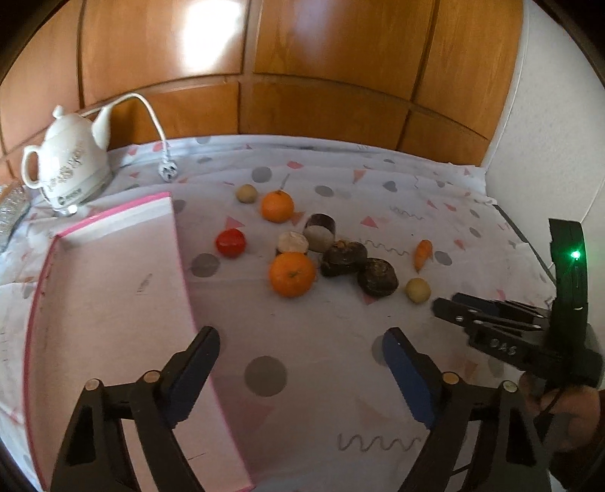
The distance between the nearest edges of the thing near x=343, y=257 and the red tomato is 7.5 centimeters.
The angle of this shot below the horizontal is 42°.
